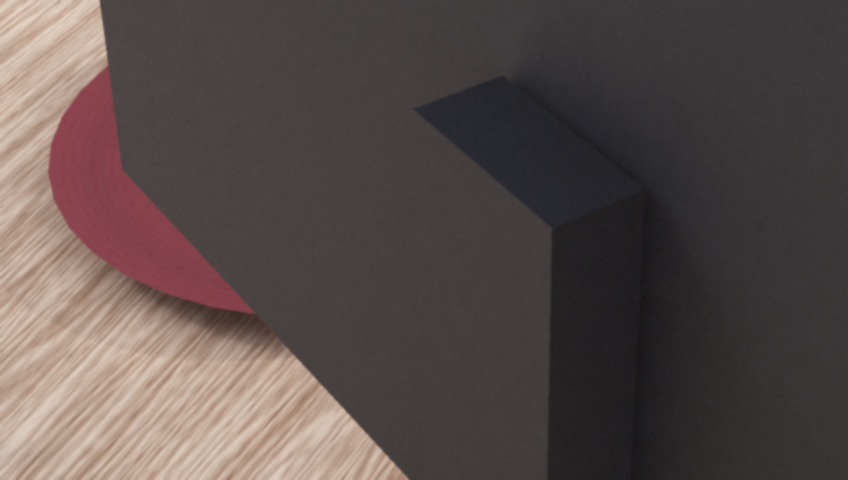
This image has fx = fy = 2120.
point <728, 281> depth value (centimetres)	44.8
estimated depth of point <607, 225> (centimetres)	46.0
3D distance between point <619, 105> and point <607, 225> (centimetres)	2.6
